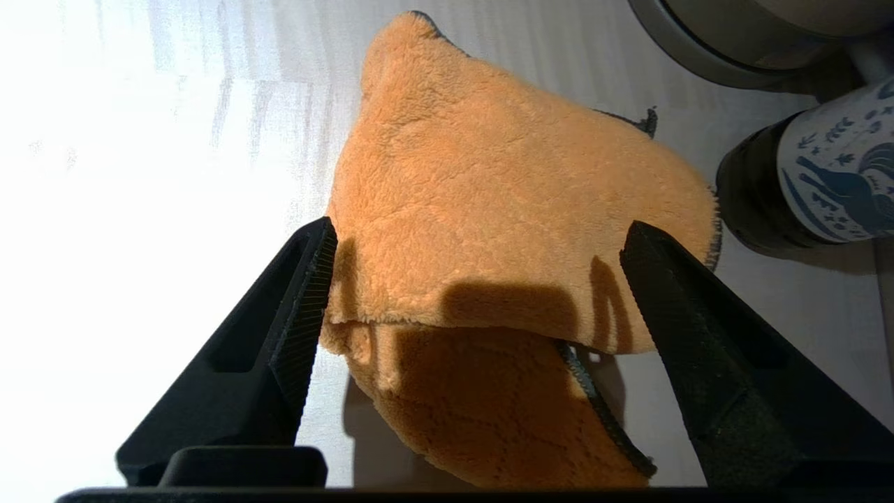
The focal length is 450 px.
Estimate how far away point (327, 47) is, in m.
0.206
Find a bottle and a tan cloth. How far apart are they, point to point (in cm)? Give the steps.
Bottle: pixel (805, 177), depth: about 18.3 cm
Tan cloth: pixel (498, 182), depth: about 15.8 cm
Difference across the image: about 13.0 cm
Depth difference = 18.3 - 15.8 = 2.5 cm
Total distance = sqrt(difference across the image^2 + depth difference^2) = sqrt(13.0^2 + 2.5^2) = 13.2 cm
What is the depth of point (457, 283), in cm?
14.4
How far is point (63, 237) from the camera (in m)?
0.176
